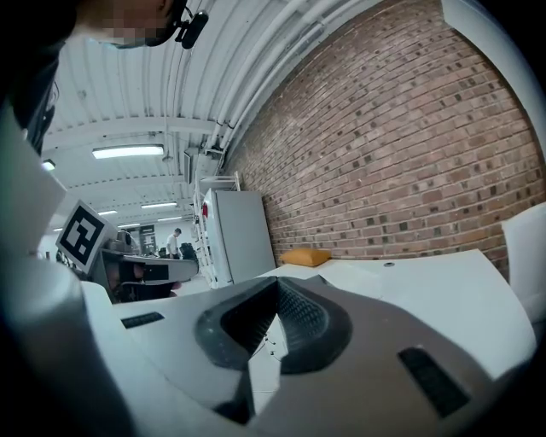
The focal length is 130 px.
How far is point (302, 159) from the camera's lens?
986 mm

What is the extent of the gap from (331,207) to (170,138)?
108.07 inches

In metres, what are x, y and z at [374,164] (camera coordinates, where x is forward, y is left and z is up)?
(0.584, -0.552, 0.288)

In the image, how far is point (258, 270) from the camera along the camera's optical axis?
1213 millimetres

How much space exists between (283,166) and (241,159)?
41.30 inches

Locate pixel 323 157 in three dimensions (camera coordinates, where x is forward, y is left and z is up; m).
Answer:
(0.838, -0.342, 0.417)

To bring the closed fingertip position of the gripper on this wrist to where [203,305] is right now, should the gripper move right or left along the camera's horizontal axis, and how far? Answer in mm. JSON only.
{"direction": "left", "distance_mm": 33}

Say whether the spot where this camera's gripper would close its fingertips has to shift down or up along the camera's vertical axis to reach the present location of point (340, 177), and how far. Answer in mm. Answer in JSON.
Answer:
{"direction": "up", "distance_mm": 300}

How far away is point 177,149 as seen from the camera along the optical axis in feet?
6.812

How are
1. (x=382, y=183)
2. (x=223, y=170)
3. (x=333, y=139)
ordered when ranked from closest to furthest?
1. (x=382, y=183)
2. (x=333, y=139)
3. (x=223, y=170)

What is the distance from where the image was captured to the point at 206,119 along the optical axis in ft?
5.392

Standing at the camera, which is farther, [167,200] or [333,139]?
[167,200]

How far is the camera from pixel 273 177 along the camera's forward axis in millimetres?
1310

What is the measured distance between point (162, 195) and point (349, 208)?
17.852ft

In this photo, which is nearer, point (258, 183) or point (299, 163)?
point (299, 163)

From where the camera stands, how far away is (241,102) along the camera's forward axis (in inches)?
46.12

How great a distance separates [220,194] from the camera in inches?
44.79

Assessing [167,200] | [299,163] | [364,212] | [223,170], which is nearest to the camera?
[364,212]

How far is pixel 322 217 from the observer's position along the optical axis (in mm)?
919

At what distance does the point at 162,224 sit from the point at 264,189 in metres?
4.959

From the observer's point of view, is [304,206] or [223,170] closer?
[304,206]

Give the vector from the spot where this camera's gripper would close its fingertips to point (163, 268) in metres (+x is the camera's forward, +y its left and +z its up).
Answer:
(0.015, 0.129, -0.011)

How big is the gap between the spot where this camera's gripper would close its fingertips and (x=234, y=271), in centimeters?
112.0

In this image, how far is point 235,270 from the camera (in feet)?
3.549

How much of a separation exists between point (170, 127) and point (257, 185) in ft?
5.249

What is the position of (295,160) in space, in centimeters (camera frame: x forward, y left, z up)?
(104.6, -17.2, 48.1)

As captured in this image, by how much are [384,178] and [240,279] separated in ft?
4.295
